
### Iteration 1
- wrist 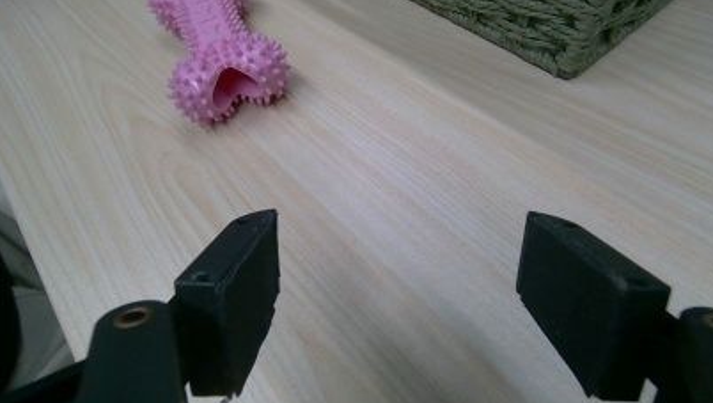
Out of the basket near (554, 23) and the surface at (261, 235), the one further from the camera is the basket near (554, 23).
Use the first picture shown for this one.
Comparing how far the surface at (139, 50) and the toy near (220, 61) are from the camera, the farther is the surface at (139, 50).

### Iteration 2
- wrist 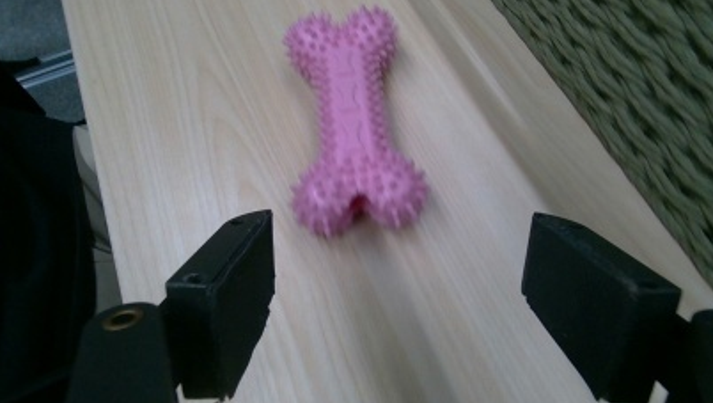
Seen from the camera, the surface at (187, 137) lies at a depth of 207mm.
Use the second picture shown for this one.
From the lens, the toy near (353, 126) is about 170mm away.
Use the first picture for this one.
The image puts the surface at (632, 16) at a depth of 182mm.
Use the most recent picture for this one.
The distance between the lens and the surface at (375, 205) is 162mm.
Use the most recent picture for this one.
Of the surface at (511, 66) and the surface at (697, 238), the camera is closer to the surface at (697, 238).
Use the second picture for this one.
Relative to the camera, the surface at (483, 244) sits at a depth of 173mm.
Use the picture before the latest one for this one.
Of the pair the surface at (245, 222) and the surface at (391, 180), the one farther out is the surface at (391, 180).
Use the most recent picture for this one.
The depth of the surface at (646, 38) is 145mm.
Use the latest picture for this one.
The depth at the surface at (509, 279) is 167mm.
